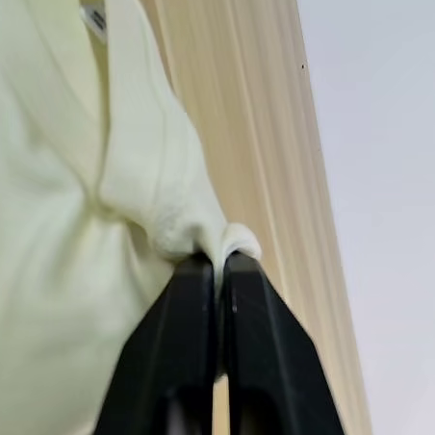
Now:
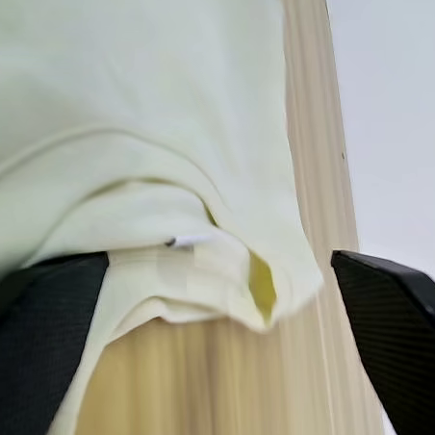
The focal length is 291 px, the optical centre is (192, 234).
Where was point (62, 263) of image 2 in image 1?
on the gripper
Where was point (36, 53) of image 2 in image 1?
out of view
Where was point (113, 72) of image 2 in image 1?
out of view
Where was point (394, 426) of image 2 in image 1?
on the gripper
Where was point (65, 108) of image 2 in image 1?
out of view
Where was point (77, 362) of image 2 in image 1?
on the gripper
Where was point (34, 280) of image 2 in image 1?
on the gripper
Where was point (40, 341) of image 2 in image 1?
on the gripper
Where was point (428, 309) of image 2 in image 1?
on the gripper
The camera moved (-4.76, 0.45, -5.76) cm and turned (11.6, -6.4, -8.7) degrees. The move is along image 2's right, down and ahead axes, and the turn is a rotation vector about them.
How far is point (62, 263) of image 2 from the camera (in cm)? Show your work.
In image 1: it moves with the camera, so can't triangulate
Depth by eye ≈ 7.4 cm
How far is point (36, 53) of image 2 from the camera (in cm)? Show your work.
In image 1: out of view, so can't triangulate
Depth by eye ≈ 10.8 cm
